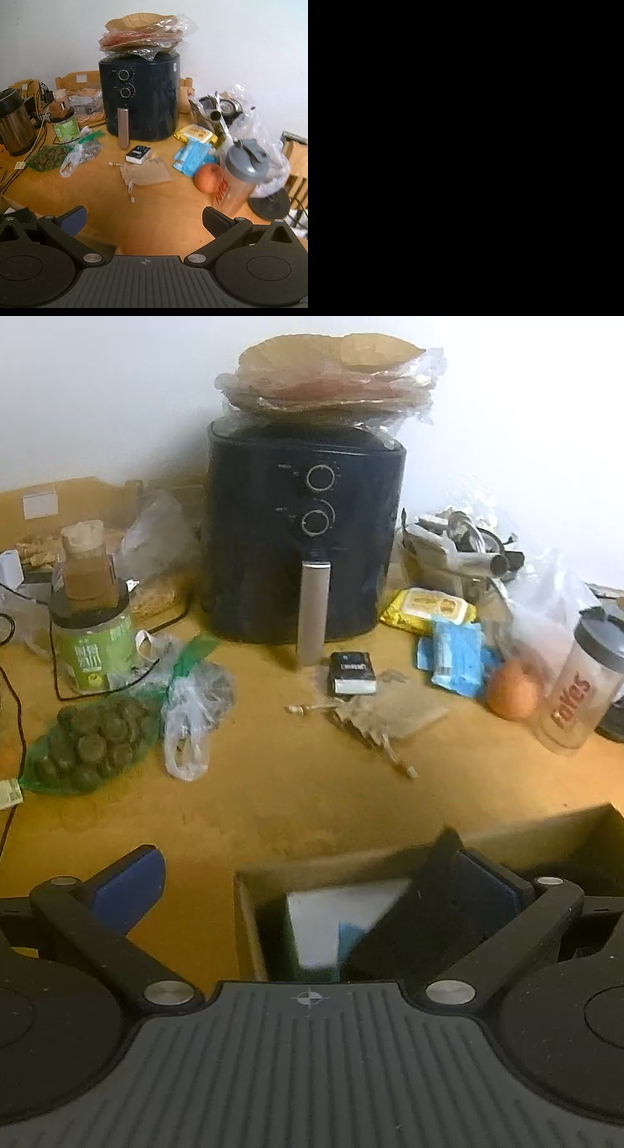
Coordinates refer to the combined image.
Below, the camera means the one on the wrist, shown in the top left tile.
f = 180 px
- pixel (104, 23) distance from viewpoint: 669 mm
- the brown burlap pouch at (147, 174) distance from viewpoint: 468 mm
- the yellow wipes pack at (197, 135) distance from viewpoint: 556 mm
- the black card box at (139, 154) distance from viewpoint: 495 mm
